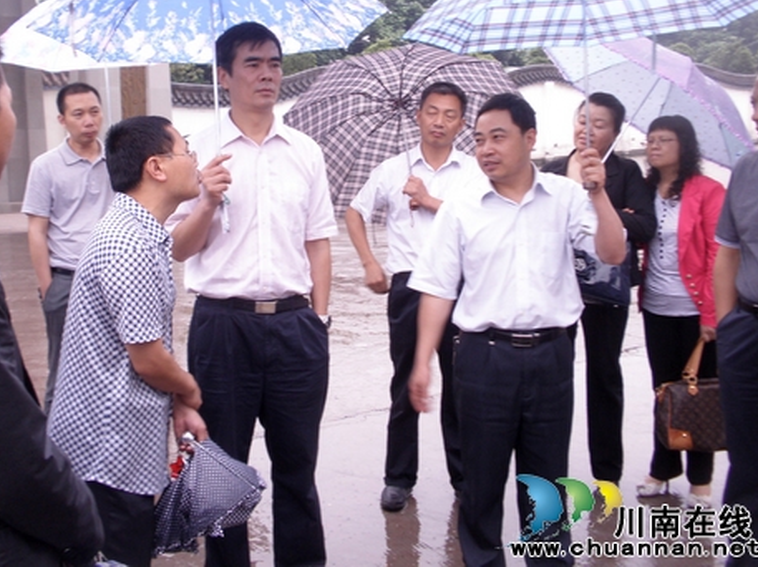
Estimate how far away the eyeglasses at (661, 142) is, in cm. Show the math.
Edge pixels: (646, 140), (676, 143)
True size ≈ 12.3 cm
Size in pixels = √((676 - 646)² + (143 - 140)²) = 30 px
Focal length ≈ 970 px
Depth = focal length · true size / size in pixels = 970 · 12.3 / 30 = 397.7 cm
